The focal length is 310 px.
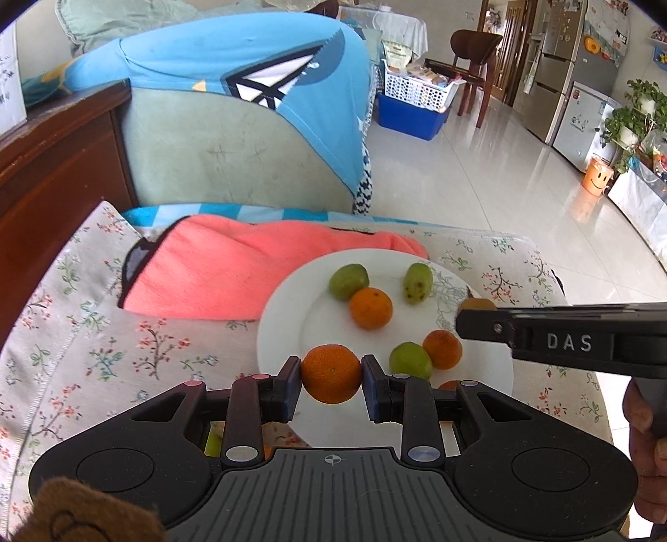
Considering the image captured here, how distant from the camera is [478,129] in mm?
1996

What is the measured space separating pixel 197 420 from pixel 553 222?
1548 mm

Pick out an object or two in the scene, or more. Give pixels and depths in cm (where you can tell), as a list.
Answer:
- pink towel (234,267): 25.8 cm
- white plate (288,309): 24.7 cm
- floral-covered cushion (84,334): 22.2 cm
- green fruit (411,361): 20.5 cm
- brown fruit (477,303)

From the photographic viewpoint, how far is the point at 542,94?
2105 millimetres

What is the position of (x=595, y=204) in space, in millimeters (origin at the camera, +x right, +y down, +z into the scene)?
(1763, -566, 1485)

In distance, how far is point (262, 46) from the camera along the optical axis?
24.5cm

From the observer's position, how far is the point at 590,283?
89.7 cm

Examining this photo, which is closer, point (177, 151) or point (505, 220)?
point (177, 151)

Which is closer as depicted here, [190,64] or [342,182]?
[190,64]

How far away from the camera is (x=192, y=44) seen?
238mm

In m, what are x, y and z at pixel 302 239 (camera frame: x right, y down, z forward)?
(-0.031, -0.047, 0.298)

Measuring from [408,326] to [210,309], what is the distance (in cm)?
16.5

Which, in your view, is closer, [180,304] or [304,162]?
[180,304]

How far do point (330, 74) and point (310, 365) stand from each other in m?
0.29

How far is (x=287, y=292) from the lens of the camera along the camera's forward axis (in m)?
0.26

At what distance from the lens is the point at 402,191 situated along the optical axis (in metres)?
1.11

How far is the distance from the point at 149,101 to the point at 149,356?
30.6 centimetres

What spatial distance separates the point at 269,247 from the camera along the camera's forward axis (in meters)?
0.28
